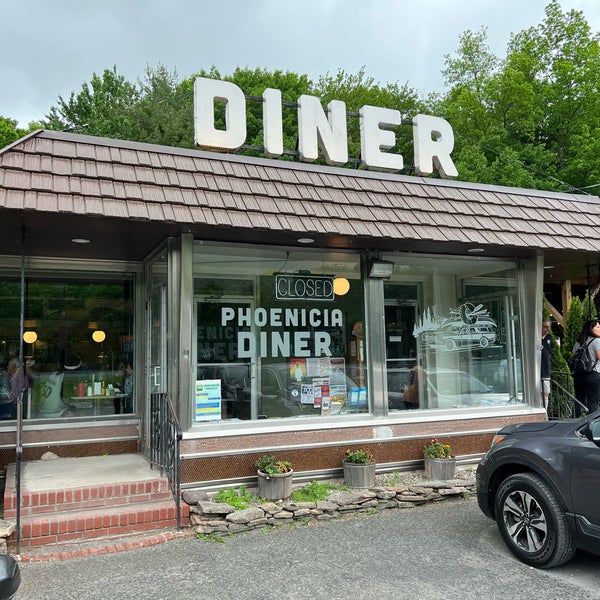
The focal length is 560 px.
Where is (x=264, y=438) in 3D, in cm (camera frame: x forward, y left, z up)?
(627, 40, -156)

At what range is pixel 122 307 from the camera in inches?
307

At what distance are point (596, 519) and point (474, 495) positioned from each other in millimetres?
2542

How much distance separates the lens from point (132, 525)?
5.17 m

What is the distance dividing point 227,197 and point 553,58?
25.2 meters

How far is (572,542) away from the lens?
13.5 feet

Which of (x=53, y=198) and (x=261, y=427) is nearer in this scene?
(x=53, y=198)

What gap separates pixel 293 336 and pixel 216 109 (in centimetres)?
2050

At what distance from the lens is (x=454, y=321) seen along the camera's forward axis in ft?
26.6

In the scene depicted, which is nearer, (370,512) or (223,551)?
(223,551)

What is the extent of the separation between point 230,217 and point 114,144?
5.05 ft

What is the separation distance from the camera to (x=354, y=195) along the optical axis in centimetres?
668

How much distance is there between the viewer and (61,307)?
24.6 ft

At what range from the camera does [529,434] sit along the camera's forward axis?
4.66 m

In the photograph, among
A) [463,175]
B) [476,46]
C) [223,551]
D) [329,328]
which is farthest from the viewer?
[476,46]

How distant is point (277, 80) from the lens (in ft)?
90.3

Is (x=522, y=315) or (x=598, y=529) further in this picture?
(x=522, y=315)

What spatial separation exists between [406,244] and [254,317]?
6.91 ft

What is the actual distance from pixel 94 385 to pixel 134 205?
326cm

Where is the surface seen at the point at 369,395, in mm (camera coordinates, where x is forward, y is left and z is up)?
(7023, -876, -1203)

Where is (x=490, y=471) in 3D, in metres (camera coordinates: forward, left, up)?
(4.79, -1.64, -1.47)

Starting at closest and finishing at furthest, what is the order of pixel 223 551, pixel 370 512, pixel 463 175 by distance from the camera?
pixel 223 551, pixel 370 512, pixel 463 175

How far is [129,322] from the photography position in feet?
25.6
